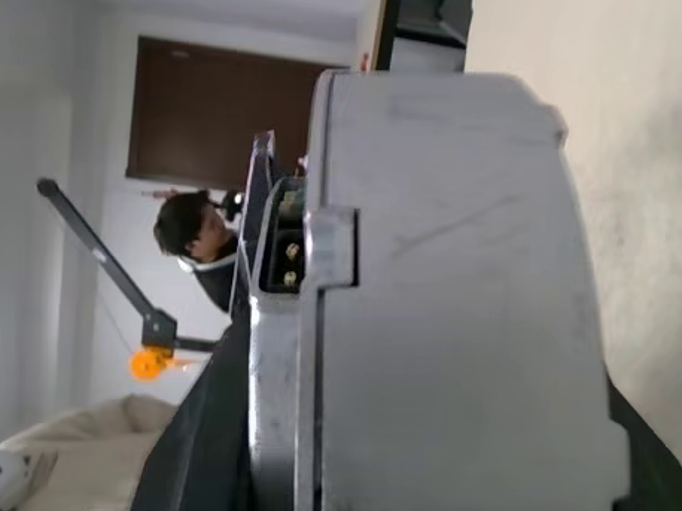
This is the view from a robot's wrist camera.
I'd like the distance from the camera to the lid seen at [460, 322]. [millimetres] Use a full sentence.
Seen from the camera, the lid seen at [460, 322] lies at a depth of 63 mm.
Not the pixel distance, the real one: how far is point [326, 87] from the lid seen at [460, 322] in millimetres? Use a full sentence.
The direct distance between point [326, 87] and the lid seen at [460, 322] works out to 38 mm.
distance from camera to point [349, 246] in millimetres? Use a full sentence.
From the viewpoint of this photo, point [349, 246] is 64 mm away.
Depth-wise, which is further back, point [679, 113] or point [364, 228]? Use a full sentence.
Measured from the camera, the farther of point [679, 113] and point [364, 228] is point [679, 113].
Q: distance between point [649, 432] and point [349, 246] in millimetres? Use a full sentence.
The real-world distance between point [649, 432] and point [349, 246] is approximately 43 mm.
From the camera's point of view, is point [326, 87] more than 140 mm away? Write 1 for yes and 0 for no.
0
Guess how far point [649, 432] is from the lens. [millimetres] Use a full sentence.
Seen from the camera, point [649, 432] lies at a depth of 71 mm.
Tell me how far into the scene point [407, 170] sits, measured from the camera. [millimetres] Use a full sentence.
The estimated depth of point [407, 170] from the camera is 69 mm.
